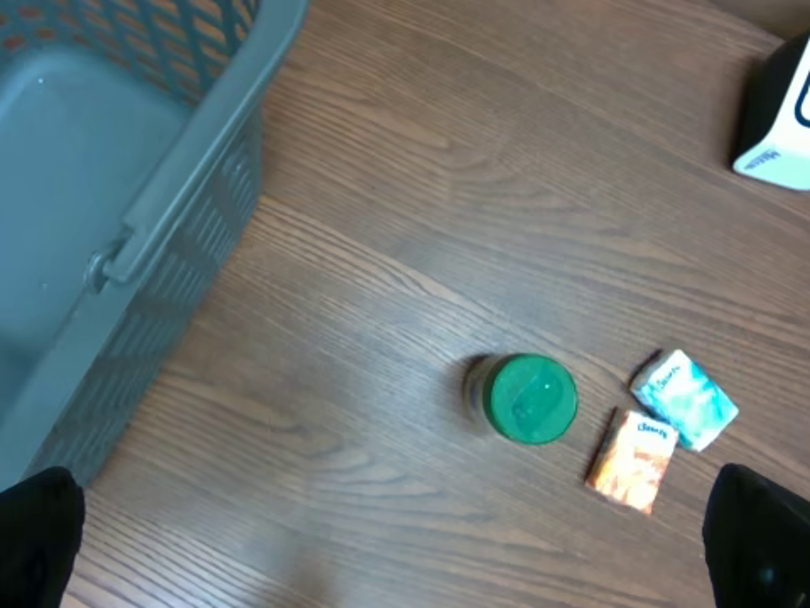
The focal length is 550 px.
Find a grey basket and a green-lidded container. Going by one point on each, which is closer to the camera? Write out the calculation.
Grey basket: at (49, 135), depth ≈ 46.8 cm
Green-lidded container: at (518, 385), depth ≈ 39.5 cm
Comparison: 39.5 < 46.8
Answer: green-lidded container
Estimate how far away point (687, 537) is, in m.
0.48
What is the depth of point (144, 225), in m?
0.21
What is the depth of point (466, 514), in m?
0.47
